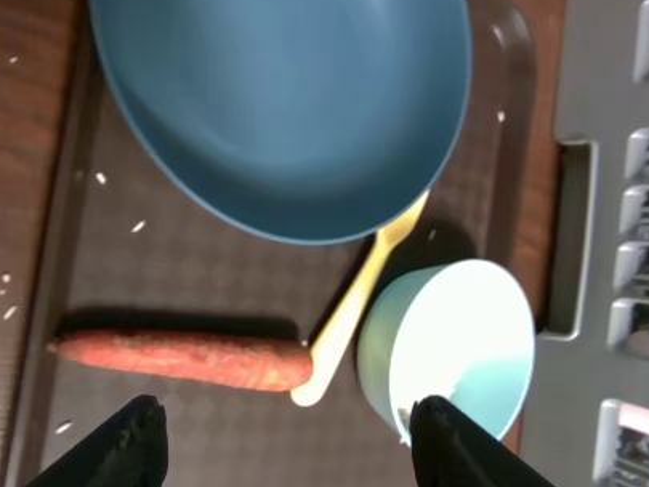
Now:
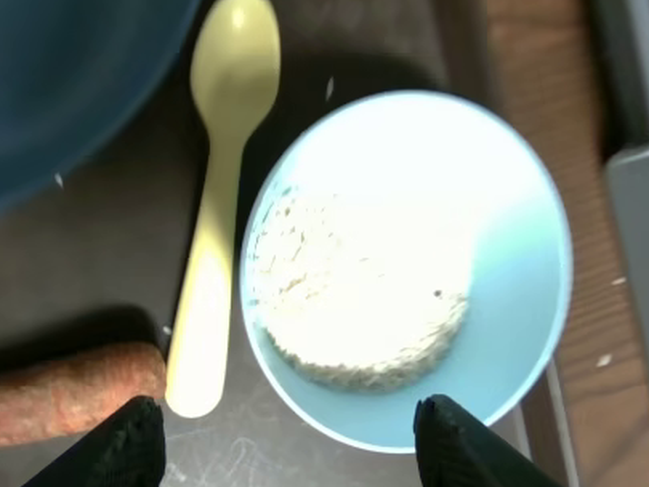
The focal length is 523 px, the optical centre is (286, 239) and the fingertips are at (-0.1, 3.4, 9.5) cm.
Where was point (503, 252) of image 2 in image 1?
[478, 383]
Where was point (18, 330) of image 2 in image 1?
[242, 312]
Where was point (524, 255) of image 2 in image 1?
[490, 389]
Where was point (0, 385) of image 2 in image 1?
[232, 342]
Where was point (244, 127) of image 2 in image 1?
[393, 244]
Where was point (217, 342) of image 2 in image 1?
[335, 363]
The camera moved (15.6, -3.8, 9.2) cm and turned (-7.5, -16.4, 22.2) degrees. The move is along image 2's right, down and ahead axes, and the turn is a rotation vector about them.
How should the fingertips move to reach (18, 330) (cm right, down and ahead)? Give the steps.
In image 1: (242, 312)
Lens distortion: small
Without the rotation = (242, 312) rotated by (7.5, 16.4, -22.2) degrees = (408, 227)
Shift in x = 408 − 18 = 390 px
Pixels from centre = 408 − 286 = 122 px
Depth = (focal length × move right − pixels from centre × move ahead) ÷ shift = (523 × 15.6 − 122 × 9.2) ÷ 390 = (8158.8 − 1122.4) ÷ 390 = 7036.4 ÷ 390 = 18.0 cm
Right of the camera = (x − centre x) × depth ÷ focal length = (18 − 286) × 18.0 ÷ 523 = -9.2 cm
Down from the camera = (y − centre y) × depth ÷ focal length = (330 − 239) × 18.0 ÷ 523 = 3.1 cm
From the fingertips = (right, down, depth) − fingertips = (-9.2, 3.1, 18.0) − (-0.1, 3.4, 9.5) = (-9.1, -0.3, 8.5) cm
Between the fingers? no
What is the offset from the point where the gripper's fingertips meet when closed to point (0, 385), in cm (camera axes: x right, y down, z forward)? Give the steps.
In image 1: (232, 342)
Lens distortion: small
Without the rotation = (232, 342) rotated by (7.5, 16.4, -22.2) degrees = (409, 259)
Shift in x = 409 − 0 = 409 px
Pixels from centre = 409 − 286 = 123 px
Depth = (focal length × move right − pixels from centre × move ahead) ÷ shift = (523 × 15.6 − 123 × 9.2) ÷ 409 = (8158.8 − 1131.6) ÷ 409 = 7027.2 ÷ 409 = 17.2 cm
Right of the camera = (x − centre x) × depth ÷ focal length = (0 − 286) × 17.2 ÷ 523 = -9.4 cm
Down from the camera = (y − centre y) × depth ÷ focal length = (385 − 239) × 17.2 ÷ 523 = 4.8 cm
From the fingertips = (right, down, depth) − fingertips = (-9.4, 4.8, 17.2) − (-0.1, 3.4, 9.5) = (-9.3, 1.4, 7.7) cm
Between the fingers? no
